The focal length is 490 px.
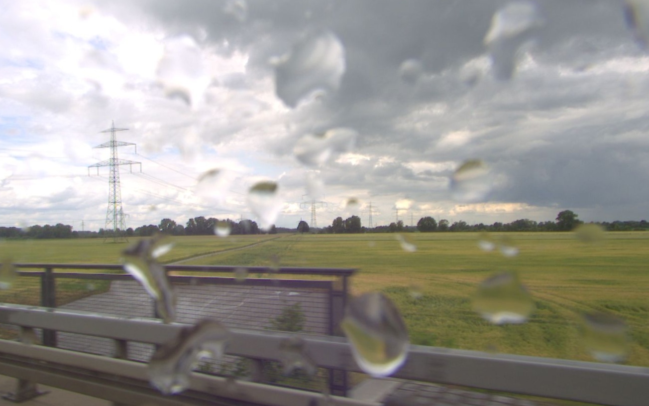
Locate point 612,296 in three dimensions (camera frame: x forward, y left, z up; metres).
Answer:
(38.93, -21.53, -6.85)

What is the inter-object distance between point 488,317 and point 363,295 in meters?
13.3

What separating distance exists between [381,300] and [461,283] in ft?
45.1

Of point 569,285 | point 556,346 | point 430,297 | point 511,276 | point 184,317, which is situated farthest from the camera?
point 511,276

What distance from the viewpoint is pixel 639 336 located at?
23711mm

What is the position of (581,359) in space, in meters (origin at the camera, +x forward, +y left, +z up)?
(19.75, -9.89, -5.89)

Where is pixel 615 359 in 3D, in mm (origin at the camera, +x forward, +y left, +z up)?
(19946, -11246, -5924)

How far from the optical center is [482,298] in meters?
37.2

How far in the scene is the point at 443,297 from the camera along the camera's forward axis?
38.6 metres

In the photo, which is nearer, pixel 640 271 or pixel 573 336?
pixel 573 336

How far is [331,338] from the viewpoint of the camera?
23.1 metres

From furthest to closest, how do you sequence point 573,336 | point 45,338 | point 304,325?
1. point 573,336
2. point 304,325
3. point 45,338

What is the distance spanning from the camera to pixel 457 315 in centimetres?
2997

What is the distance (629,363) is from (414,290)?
23.6 metres

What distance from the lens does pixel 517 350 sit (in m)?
21.1

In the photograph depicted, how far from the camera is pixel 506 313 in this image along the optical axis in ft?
101

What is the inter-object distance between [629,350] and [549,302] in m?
15.9

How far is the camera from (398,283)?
158 ft

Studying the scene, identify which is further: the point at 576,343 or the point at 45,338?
the point at 576,343

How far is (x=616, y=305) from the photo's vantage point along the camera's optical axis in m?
34.3

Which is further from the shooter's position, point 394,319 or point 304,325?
point 394,319

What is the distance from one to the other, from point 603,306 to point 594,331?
34.0 feet

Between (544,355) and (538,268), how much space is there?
47.7 meters
